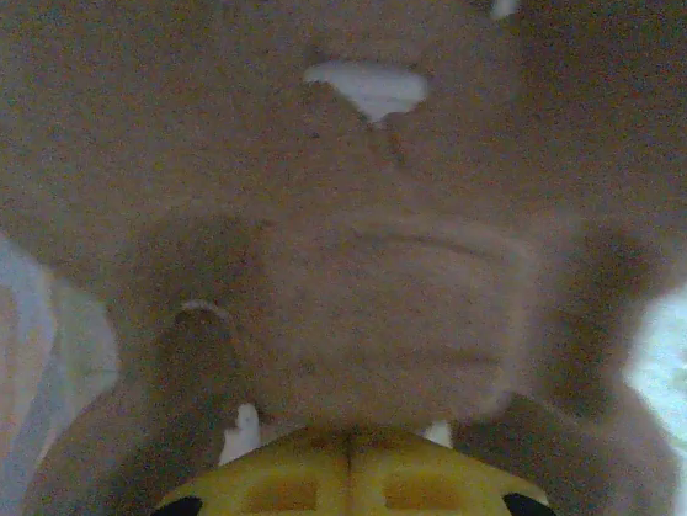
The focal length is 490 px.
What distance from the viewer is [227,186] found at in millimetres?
89

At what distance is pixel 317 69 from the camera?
88 millimetres

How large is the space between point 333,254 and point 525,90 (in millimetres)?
49

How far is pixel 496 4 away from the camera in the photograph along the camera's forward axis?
87 mm

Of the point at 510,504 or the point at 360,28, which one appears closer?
the point at 510,504

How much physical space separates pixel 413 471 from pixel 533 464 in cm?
3.7

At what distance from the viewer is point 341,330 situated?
0.09m

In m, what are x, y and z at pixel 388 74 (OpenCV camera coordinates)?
(0.008, -0.034, 0.090)

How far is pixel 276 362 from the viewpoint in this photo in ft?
0.29

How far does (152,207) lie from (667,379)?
13.3cm

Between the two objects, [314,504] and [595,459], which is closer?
[314,504]

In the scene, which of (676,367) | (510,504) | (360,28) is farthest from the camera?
(676,367)

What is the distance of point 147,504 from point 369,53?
94 mm

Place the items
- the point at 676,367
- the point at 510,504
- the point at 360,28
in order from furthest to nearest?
the point at 676,367
the point at 360,28
the point at 510,504

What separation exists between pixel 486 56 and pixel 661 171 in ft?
0.14

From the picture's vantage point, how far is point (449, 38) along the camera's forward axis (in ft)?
0.29

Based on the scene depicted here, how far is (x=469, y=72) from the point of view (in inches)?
3.60

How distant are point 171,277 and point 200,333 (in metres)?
0.01

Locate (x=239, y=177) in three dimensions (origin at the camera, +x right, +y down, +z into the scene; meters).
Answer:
(-0.019, -0.015, 0.089)

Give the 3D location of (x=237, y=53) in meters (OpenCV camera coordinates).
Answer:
(-0.019, -0.036, 0.085)

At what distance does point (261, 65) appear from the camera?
0.09 metres

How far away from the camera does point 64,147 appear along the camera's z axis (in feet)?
0.28
